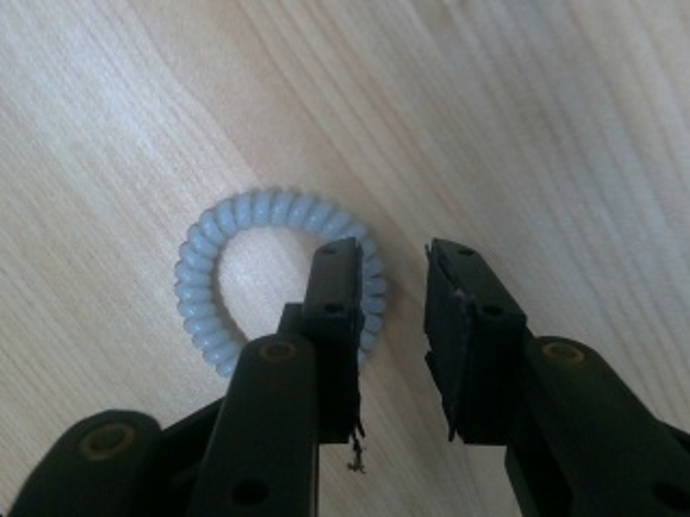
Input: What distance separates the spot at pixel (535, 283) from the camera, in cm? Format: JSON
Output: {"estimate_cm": 12.3}
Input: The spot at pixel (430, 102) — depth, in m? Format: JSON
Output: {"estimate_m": 0.115}
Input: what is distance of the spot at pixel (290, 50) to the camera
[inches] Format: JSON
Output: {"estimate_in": 4.4}
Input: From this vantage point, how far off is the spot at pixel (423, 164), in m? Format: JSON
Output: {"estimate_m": 0.118}
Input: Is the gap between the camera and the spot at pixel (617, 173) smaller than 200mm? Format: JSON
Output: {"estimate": true}
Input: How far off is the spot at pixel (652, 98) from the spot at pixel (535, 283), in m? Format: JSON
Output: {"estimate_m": 0.054}
